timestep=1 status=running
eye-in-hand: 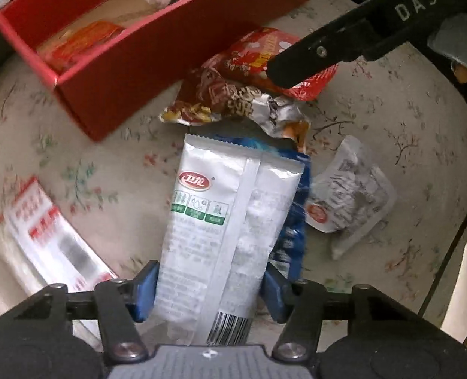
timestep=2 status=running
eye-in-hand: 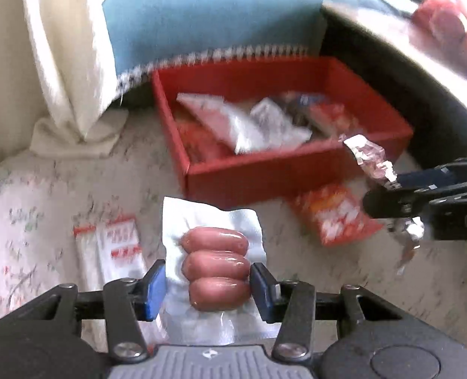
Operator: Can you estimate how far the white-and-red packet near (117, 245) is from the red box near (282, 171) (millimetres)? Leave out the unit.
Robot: 162
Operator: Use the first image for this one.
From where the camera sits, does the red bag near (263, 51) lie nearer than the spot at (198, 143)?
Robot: No
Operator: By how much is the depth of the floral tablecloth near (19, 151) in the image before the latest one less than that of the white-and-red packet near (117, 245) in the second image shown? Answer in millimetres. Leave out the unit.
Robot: 51
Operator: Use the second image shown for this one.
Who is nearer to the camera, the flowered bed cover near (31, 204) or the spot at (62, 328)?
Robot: spot at (62, 328)
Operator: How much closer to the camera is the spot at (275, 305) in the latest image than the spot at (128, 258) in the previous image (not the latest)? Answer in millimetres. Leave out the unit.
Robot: 63
